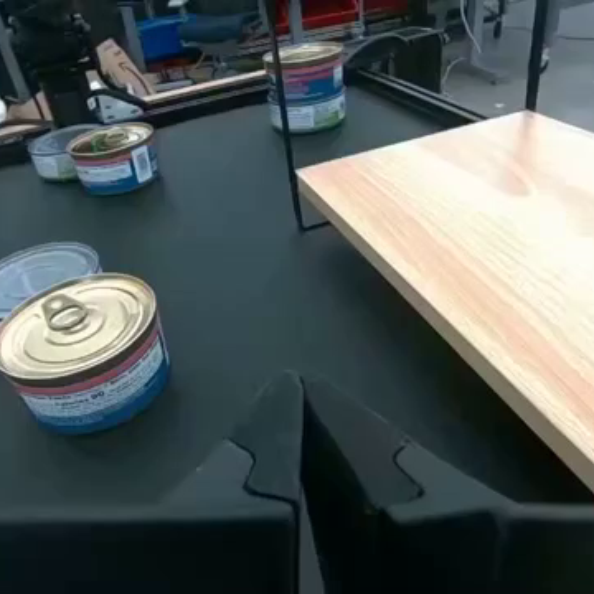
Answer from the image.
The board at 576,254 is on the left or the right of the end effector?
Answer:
right
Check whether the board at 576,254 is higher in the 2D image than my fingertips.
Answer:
yes
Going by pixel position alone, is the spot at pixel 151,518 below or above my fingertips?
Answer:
below
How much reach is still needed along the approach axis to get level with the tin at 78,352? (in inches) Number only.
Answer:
5.2
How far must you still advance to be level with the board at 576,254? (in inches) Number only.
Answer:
6.1
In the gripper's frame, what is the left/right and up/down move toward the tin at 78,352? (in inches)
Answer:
3.7 to the left, then 2.2 down
